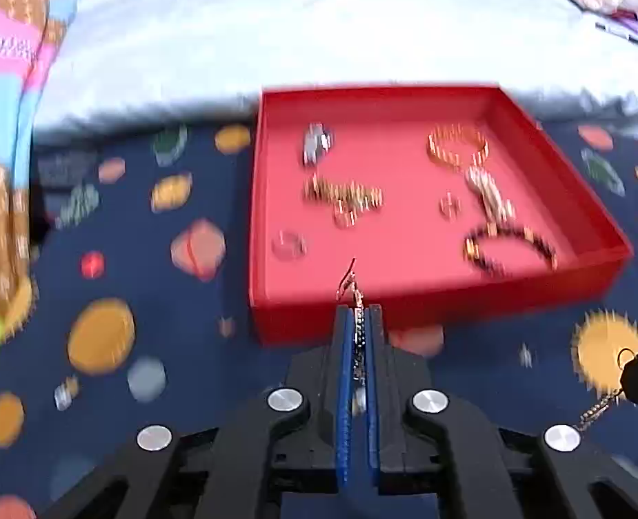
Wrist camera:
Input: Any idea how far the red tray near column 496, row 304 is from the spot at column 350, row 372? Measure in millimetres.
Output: approximately 178mm
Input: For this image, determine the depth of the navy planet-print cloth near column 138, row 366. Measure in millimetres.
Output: approximately 240mm
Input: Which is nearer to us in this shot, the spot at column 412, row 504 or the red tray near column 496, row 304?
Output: the spot at column 412, row 504
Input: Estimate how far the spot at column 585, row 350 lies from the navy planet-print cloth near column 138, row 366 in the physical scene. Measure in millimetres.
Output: approximately 282mm
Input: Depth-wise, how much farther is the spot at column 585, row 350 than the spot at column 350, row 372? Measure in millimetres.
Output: approximately 140mm
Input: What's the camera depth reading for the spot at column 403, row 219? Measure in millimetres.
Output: approximately 319mm
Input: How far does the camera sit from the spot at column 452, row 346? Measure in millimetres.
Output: approximately 244mm
